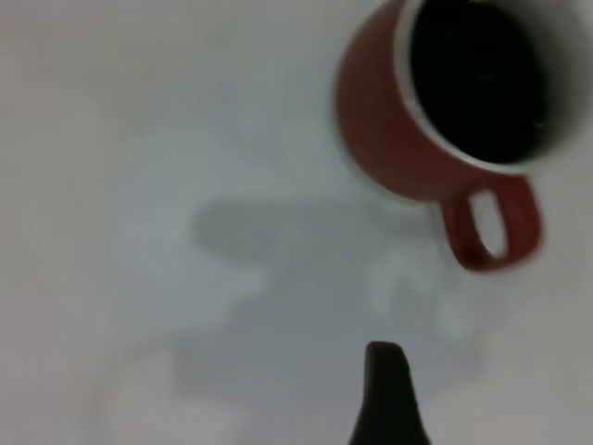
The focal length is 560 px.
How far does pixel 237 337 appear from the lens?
277mm

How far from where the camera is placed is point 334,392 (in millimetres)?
286

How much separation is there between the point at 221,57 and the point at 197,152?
4.9cm

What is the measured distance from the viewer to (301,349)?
11.13 inches

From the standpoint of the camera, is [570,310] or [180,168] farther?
[570,310]

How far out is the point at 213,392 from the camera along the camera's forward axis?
274 millimetres

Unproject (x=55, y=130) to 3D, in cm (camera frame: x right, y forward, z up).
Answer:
(-10.9, 26.3, 4.5)

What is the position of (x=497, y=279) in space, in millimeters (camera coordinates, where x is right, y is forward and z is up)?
(109, 302, -28)

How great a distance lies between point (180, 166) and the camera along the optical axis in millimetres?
273

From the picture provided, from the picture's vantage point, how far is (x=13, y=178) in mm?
259

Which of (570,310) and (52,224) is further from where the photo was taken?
(570,310)

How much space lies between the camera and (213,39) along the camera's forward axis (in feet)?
0.91

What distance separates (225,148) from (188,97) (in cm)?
3.0

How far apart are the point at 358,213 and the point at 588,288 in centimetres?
13.7

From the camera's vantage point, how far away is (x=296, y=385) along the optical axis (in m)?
0.28

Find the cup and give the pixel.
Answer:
(399,130)

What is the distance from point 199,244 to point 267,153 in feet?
0.18
